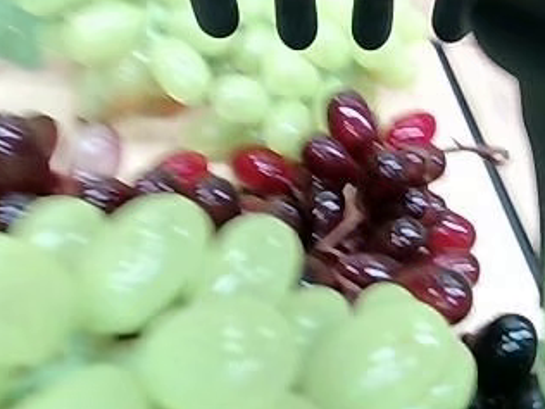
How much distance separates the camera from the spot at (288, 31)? 17.0 cm
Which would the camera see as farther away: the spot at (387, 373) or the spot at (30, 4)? the spot at (30, 4)
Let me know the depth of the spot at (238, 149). 24.1 cm
